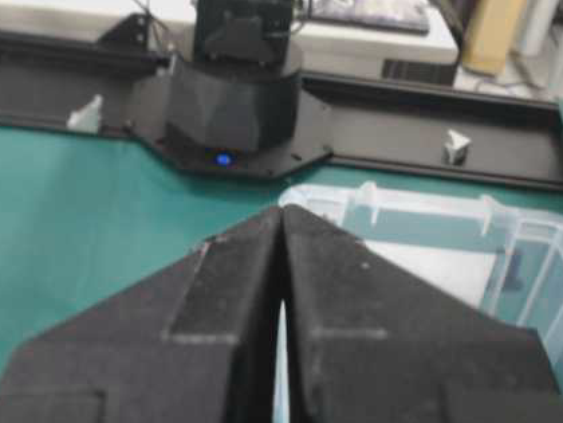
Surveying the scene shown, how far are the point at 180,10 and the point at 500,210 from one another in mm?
668

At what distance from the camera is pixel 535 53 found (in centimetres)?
299.8

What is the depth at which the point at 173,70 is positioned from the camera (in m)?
0.790

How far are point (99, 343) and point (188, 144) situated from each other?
707 millimetres

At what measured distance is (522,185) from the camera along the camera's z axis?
2.761 ft

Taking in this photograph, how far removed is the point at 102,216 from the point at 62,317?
0.123 meters

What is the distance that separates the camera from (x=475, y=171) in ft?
2.789

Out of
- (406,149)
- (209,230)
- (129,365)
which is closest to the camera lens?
(129,365)

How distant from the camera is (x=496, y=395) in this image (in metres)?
0.080

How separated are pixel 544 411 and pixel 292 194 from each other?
445 mm

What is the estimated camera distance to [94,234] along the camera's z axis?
0.710 meters

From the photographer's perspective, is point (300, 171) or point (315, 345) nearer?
point (315, 345)

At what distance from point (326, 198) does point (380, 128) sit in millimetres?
398

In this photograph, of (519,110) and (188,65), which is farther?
(519,110)

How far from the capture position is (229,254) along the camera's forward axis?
12.3 cm

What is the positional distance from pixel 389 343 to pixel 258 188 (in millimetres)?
699

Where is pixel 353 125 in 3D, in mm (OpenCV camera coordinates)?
(74, -89, 898)

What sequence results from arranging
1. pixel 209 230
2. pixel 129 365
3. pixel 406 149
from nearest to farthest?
pixel 129 365, pixel 209 230, pixel 406 149

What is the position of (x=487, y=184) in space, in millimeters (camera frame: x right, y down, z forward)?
(199, -26, 840)

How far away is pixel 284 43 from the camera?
30.09 inches

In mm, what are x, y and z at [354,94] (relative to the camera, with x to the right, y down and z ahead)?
(79, -126, 942)

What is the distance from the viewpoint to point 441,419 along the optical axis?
79 millimetres

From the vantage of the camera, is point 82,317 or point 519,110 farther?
point 519,110
